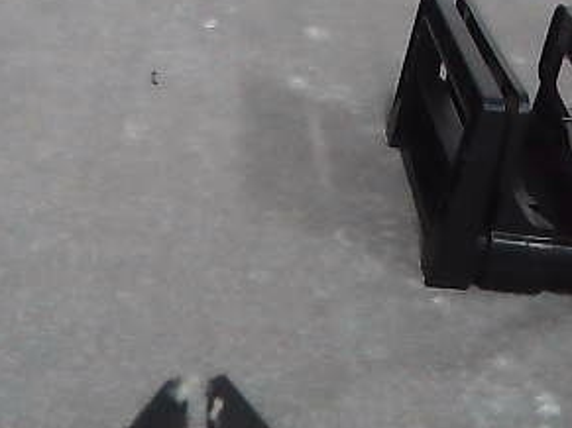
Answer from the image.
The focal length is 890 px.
Query: i need the depth for point (280, 279)
Answer in inches. A rough figure will do.
Result: 13 inches.
Query: Can you tell if point (227, 163) is closer to the camera than point (323, 273)?
Result: No.
Query: Depth estimate for point (502, 317), please. Answer in inches. A rough figure will do.
Result: 13 inches.
Query: If I'm looking through this camera, how far away is point (6, 285)? Answer in inches. A rough figure will do.
Result: 12 inches.
Query: Let me check the distance from point (280, 279) to point (227, 163). Answer in inches. A rough figure will do.
Result: 3 inches.
Query: Going by depth from the camera, is point (8, 181) the nearer one relative to point (415, 375)?
Result: No.
